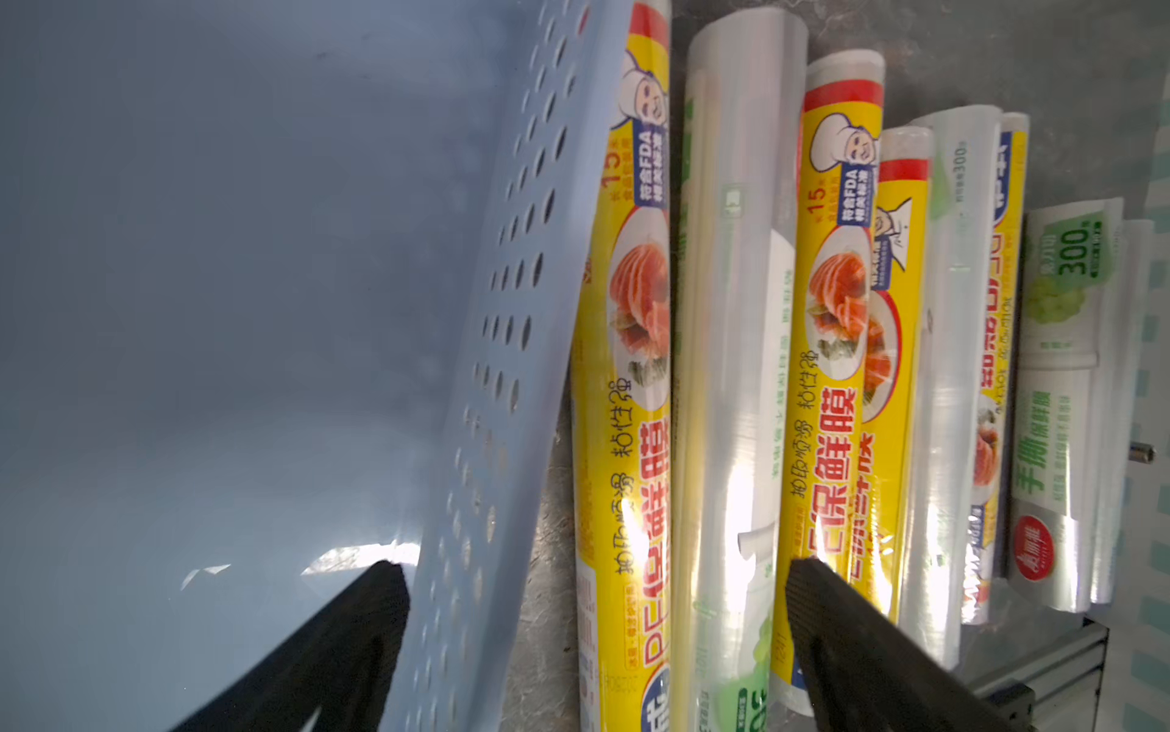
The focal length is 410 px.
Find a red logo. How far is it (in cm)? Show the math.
Position in the image: (1033, 537)
Edge pixels: (1033, 516), (1033, 581)
Size in pixels = 581 - 516 = 65 px
Physical size: about 5.1 cm
Depth = focal length * physical size / size in pixels = 410 * 5.1 / 65 = 32.2 cm
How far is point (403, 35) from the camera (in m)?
0.137
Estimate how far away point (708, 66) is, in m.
0.151
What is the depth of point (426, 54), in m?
0.140
